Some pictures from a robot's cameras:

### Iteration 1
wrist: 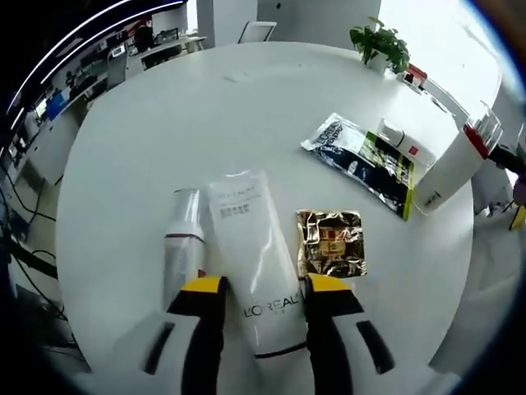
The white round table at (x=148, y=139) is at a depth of 0.21 m.
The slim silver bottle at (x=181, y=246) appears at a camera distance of 0.10 m.
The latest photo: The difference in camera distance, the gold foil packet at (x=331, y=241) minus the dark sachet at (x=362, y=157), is -0.05 m.
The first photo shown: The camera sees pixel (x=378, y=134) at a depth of 0.23 m.

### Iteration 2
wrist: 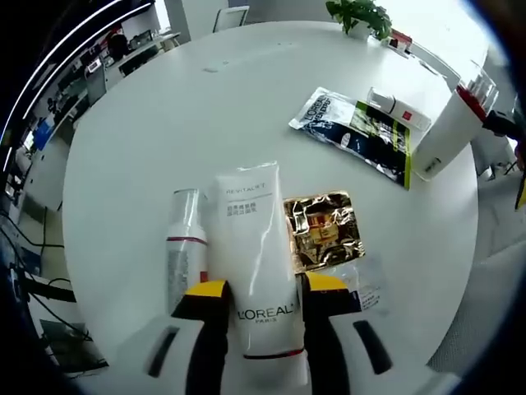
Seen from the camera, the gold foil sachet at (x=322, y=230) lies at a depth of 0.14 m.
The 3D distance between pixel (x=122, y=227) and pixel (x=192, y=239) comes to 0.12 m.
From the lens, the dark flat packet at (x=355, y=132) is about 0.18 m away.
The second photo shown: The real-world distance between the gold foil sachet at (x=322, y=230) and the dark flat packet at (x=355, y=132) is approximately 0.13 m.

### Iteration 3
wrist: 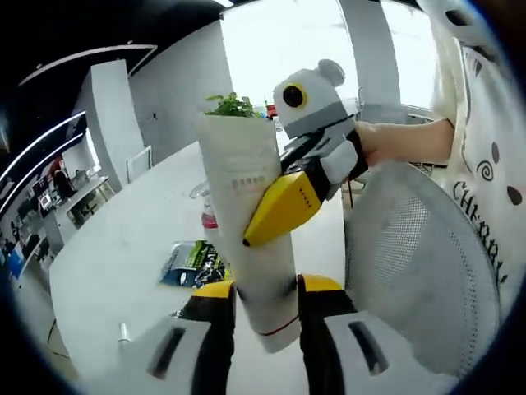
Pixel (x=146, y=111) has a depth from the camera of 2.53 m.
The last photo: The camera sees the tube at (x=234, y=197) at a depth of 0.09 m.

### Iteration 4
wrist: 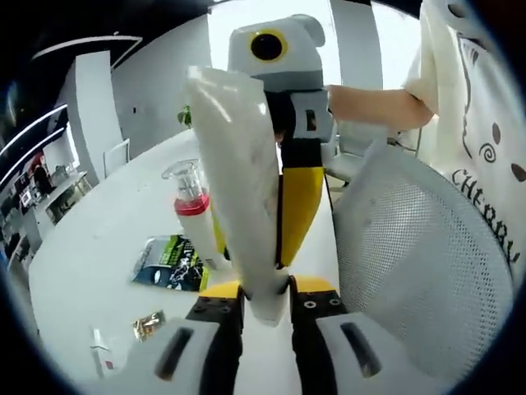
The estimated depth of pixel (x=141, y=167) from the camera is 0.72 m.
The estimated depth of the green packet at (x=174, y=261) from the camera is 0.25 m.
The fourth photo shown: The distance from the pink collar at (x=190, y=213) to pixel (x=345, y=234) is 0.23 m.

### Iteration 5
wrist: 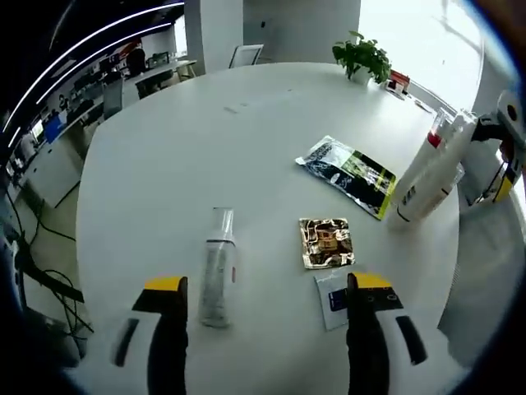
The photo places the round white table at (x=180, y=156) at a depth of 0.28 m.

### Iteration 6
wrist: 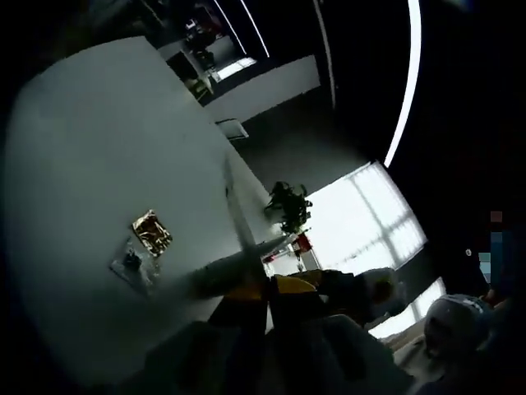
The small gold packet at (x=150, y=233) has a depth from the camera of 0.21 m.
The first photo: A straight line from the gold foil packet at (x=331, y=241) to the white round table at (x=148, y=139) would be 0.27 m long.
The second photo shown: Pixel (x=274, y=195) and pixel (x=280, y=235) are 0.03 m apart.
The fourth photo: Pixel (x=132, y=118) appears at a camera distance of 2.30 m.
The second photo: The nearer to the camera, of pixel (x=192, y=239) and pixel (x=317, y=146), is pixel (x=192, y=239).
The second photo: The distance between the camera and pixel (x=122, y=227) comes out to 0.15 m.
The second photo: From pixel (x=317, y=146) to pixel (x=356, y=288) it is 0.14 m.
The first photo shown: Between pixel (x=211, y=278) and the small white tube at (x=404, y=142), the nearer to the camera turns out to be pixel (x=211, y=278).
